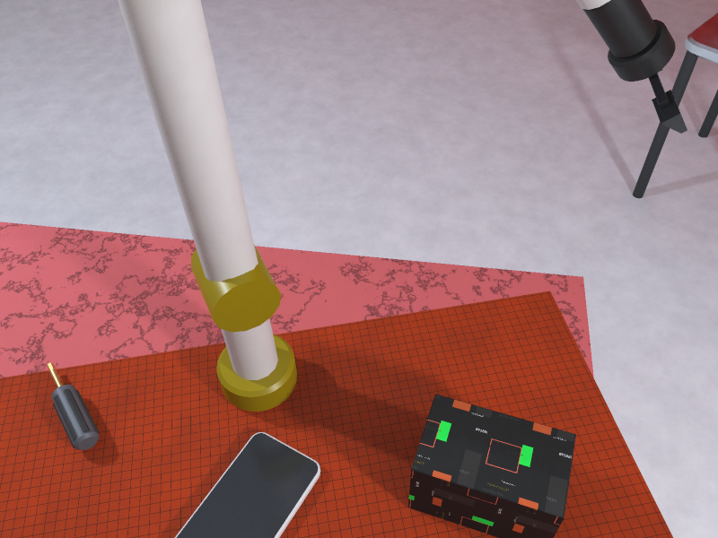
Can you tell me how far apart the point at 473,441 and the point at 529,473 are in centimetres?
4.9

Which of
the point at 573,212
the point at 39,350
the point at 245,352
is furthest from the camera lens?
the point at 573,212

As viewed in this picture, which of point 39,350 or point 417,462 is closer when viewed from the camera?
point 417,462

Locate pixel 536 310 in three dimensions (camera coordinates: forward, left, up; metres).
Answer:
(0.721, -0.197, -0.046)

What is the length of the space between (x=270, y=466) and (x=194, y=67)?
1.208 feet

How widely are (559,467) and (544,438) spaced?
2.7 cm

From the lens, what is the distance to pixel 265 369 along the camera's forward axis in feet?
2.041

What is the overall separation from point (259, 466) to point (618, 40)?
0.506 meters

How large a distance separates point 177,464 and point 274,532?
11.8 cm

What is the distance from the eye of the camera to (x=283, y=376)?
630 millimetres

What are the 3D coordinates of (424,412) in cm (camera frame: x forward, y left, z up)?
(63.9, -6.5, -14.2)

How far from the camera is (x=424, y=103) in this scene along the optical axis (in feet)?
6.928

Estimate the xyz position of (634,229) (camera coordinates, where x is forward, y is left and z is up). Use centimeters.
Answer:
(170.0, -71.9, 10.2)

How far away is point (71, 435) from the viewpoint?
608 millimetres

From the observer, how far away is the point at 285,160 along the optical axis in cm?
193.2

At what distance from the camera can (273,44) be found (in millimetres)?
2391

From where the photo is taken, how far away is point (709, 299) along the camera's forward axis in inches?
60.59

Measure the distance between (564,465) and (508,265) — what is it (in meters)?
1.140

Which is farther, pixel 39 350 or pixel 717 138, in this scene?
pixel 717 138

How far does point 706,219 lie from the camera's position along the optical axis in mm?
1720

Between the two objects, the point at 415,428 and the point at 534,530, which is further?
the point at 415,428

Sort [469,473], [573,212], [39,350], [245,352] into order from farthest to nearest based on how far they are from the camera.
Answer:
1. [573,212]
2. [39,350]
3. [245,352]
4. [469,473]

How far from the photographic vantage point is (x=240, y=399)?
2.058ft
